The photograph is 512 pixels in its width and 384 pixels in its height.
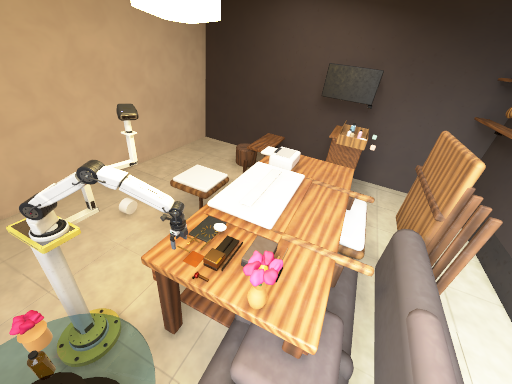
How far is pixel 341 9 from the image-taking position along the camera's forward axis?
3.322 metres

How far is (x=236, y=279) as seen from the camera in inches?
47.84

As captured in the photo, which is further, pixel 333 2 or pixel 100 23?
pixel 333 2

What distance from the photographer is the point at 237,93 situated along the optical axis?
4533 millimetres

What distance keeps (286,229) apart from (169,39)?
3.676 metres

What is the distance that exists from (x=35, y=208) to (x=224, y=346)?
1.108 metres

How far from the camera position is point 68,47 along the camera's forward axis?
8.125 ft

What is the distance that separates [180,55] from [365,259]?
13.720 ft

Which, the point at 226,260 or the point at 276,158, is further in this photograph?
the point at 276,158

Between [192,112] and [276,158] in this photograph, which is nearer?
[276,158]

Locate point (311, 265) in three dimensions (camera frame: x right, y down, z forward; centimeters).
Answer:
(32.8, 43.4, 135.7)

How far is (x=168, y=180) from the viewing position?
3.477 meters

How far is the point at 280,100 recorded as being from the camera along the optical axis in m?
4.245

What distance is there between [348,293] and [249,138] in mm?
3803

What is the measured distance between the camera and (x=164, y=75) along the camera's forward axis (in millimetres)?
3733

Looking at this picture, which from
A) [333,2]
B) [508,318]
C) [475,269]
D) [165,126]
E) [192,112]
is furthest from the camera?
[192,112]

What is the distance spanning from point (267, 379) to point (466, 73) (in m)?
4.207

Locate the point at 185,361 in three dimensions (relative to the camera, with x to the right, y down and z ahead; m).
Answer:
(-0.472, 1.135, 1.539)

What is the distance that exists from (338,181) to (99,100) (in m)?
3.093

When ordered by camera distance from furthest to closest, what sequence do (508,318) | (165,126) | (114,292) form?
(165,126) → (508,318) → (114,292)

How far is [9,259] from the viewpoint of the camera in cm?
203.3

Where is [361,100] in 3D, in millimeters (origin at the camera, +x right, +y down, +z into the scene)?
(1613, -1399, 3513)

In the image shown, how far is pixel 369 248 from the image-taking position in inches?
106.49
